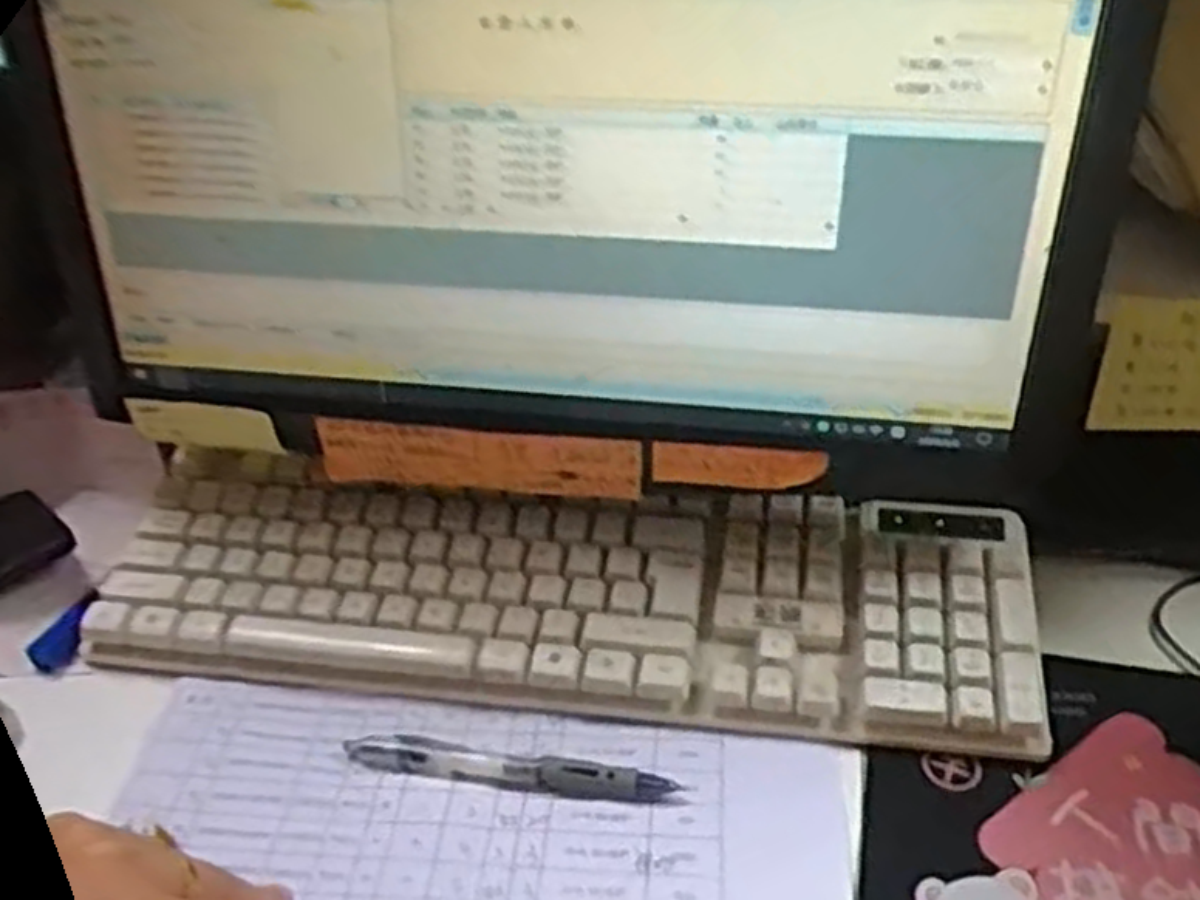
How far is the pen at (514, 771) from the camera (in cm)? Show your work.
Edges: (344, 745), (676, 793)
True size across the view ~ 13.9 cm
Apparent size = sqrt((676 - 344)**2 + (793 - 745)**2) = 335 px
Focal length ~ 1120 px
Depth = focal length * true size / apparent size = 1120 * 13.9 / 335 = 46.5 cm
